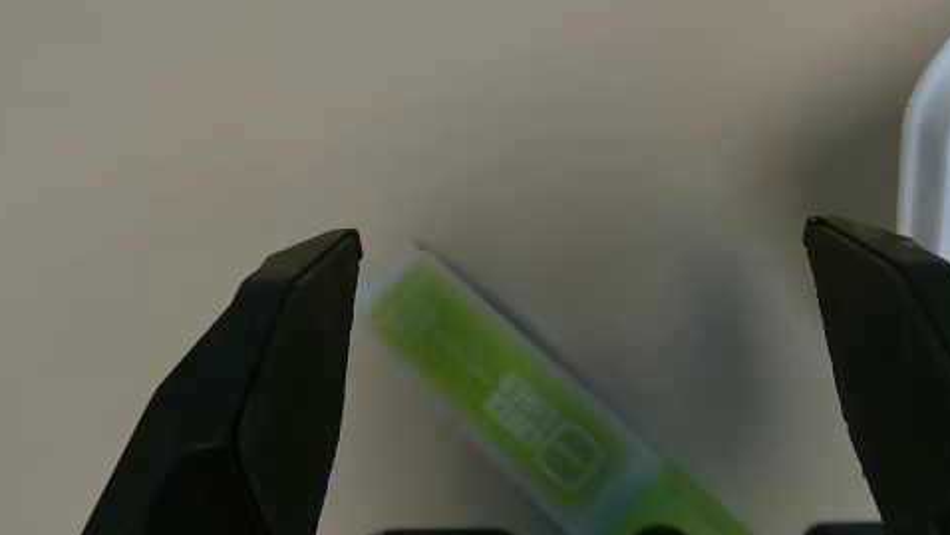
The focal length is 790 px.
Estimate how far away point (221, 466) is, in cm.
7.6
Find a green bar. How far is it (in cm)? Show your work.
Position in the image: (531, 406)
Edges: (511, 475), (587, 389)
Span in the image = √((587 − 511)² + (475 − 389)²) = 115 px
Actual span ≈ 2.5 cm
Depth = focal length × actual span / span in the image = 790 × 2.5 / 115 = 17.2 cm
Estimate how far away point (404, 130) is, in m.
0.206
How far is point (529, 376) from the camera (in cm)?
17.7
